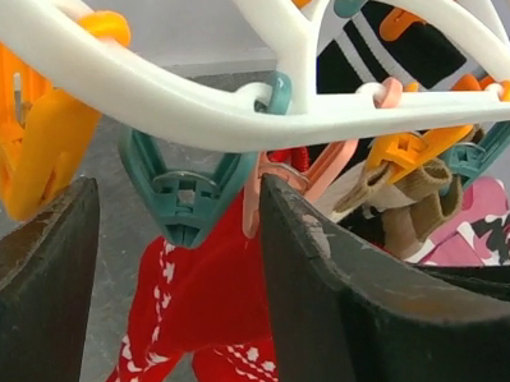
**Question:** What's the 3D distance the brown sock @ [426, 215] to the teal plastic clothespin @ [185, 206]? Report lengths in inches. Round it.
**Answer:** 6 inches

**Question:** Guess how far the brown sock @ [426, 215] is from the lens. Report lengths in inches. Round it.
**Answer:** 10 inches

